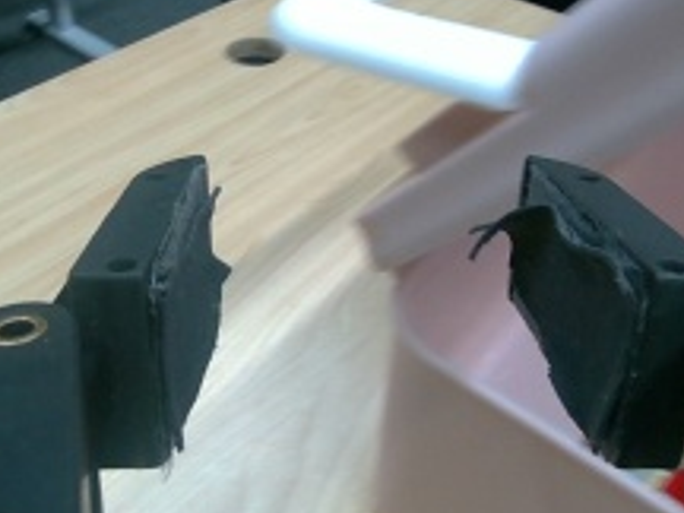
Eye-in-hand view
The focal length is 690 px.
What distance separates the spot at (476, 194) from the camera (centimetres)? 17.2 cm
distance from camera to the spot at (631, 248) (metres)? 0.081 m
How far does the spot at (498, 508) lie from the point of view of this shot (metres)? 0.216 m
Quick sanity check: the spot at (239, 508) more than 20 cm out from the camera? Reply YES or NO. YES
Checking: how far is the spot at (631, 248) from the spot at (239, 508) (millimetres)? 247 mm
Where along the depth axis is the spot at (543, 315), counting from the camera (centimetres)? 10.1 cm
